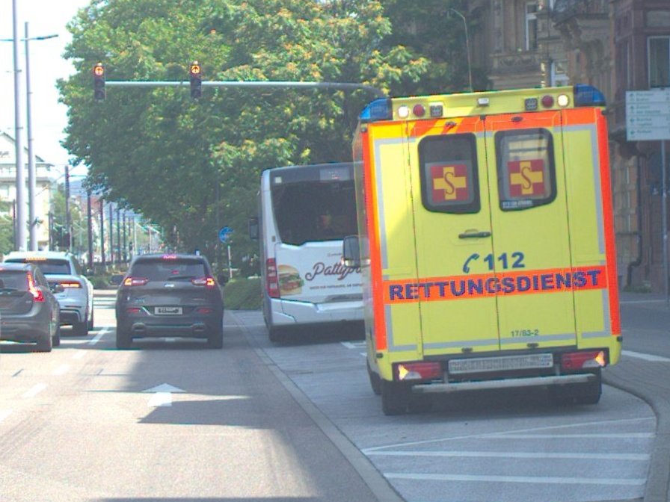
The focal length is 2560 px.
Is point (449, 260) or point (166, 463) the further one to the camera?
point (449, 260)

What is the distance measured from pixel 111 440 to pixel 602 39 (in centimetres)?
5913

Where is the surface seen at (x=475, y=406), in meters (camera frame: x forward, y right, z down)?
(23.93, 1.30, 1.44)

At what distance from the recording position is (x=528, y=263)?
21870 millimetres

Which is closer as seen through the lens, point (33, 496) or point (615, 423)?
point (33, 496)

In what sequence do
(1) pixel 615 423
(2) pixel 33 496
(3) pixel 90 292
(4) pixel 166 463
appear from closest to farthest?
(2) pixel 33 496 < (4) pixel 166 463 < (1) pixel 615 423 < (3) pixel 90 292

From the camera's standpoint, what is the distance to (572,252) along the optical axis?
71.8ft

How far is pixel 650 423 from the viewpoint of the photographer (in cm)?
2047

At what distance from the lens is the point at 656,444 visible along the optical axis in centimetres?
1805

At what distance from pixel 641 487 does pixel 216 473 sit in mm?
3186

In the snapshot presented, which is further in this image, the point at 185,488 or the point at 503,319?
the point at 503,319

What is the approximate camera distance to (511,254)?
859 inches

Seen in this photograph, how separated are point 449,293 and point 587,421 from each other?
157 cm

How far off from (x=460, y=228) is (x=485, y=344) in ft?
3.27

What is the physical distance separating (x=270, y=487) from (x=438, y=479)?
113cm

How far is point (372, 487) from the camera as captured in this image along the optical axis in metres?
16.4

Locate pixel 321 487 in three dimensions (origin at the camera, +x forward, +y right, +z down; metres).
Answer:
(16.47, -0.09, 1.51)

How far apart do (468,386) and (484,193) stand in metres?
1.64

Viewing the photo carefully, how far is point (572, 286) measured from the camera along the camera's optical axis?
21799mm

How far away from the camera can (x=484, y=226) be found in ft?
71.7

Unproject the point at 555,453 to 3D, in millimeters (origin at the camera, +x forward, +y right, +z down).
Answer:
(17864, 1532, 1399)

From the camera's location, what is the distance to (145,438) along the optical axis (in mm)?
20731

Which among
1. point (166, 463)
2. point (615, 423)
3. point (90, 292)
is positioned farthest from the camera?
point (90, 292)
